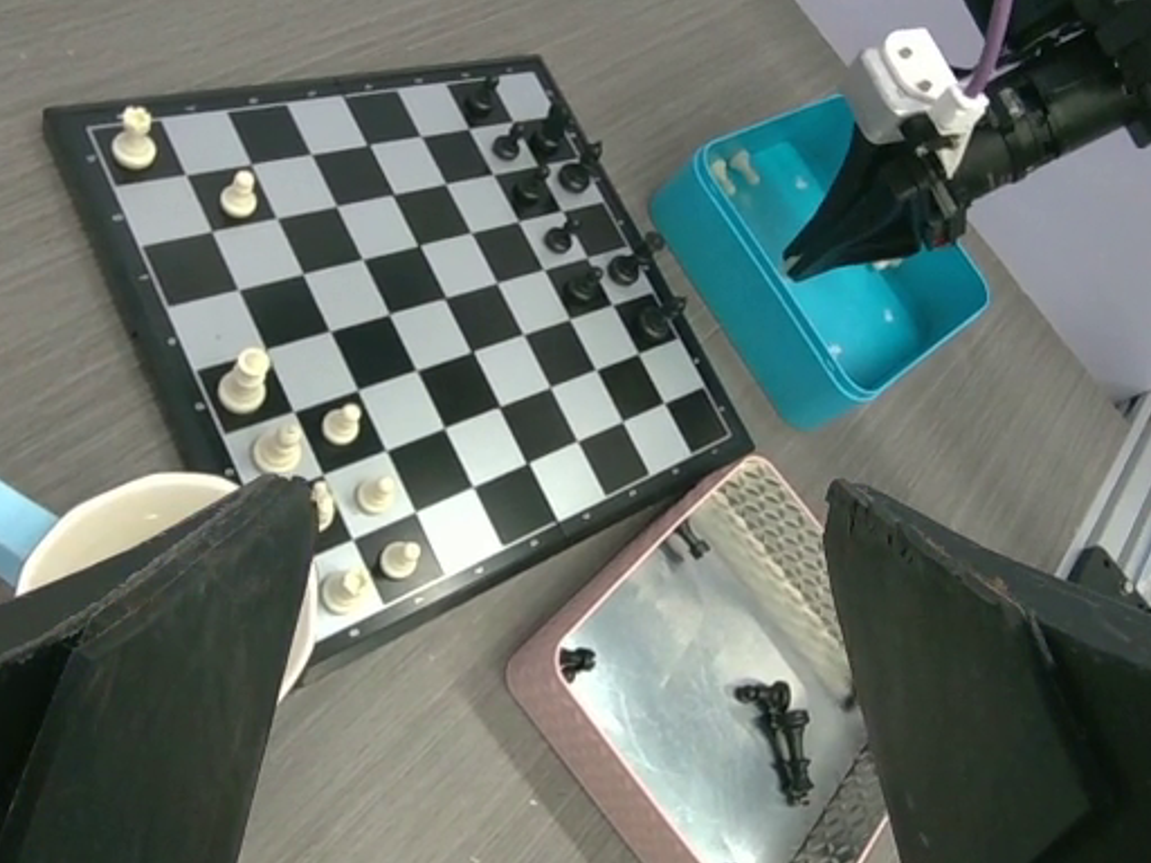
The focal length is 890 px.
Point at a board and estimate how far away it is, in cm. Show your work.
Position in the image: (396, 286)
Edge pixels: (285, 84), (525, 568)
Span in pixels = √((525 - 285)² + (568 - 84)²) = 540 px
Actual span ≈ 27.7 cm
Depth = focal length · actual span / span in pixels = 890 · 27.7 / 540 = 45.7 cm
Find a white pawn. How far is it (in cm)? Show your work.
Position in the image: (131, 147)
Edge pixels: (133, 106), (133, 169)
Span in pixels = 169 - 106 = 63 px
Actual span ≈ 2.8 cm
Depth = focal length · actual span / span in pixels = 890 · 2.8 / 63 = 39.6 cm
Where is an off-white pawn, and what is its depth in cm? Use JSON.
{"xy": [237, 201], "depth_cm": 41.2}
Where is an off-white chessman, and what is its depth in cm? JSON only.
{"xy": [277, 450], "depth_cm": 37.6}
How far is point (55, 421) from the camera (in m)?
0.361
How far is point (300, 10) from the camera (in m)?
0.501
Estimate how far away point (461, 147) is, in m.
0.497
